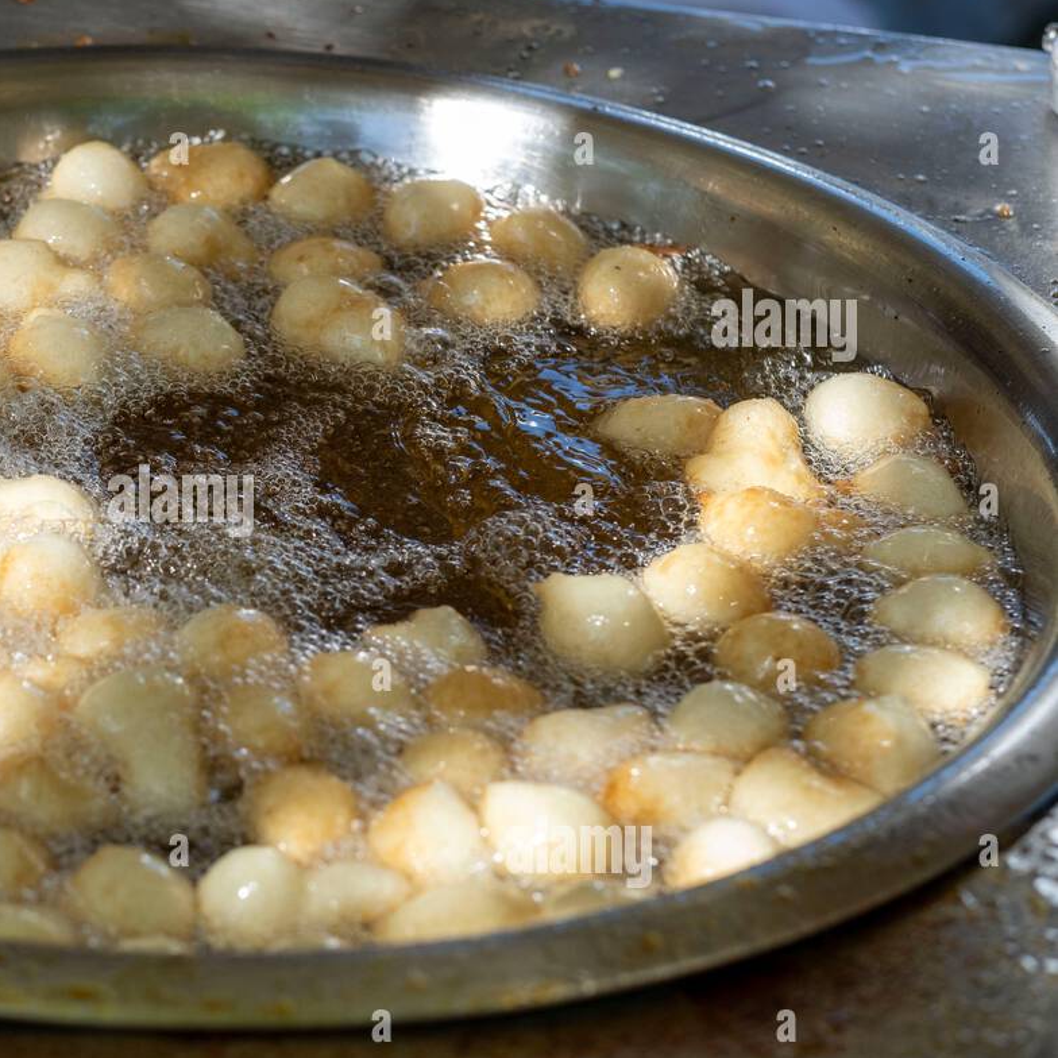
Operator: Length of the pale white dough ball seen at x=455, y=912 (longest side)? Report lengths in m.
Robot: I'd guess 0.042 meters.
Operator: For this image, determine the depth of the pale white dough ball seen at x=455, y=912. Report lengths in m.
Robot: 0.726 meters, roughly.
